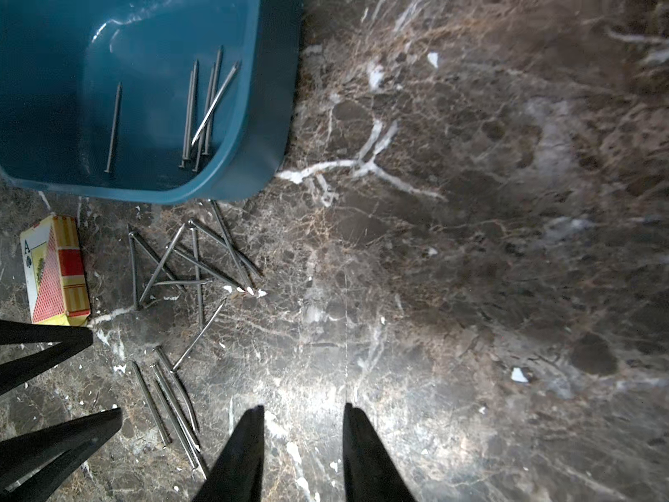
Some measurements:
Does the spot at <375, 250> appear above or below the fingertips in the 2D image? above
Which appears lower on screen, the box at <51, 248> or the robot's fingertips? the robot's fingertips
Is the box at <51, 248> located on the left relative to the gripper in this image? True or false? true
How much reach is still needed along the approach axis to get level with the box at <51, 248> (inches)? 7.1
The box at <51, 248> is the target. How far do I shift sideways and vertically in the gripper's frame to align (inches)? left by 9.5, then down by 1.0
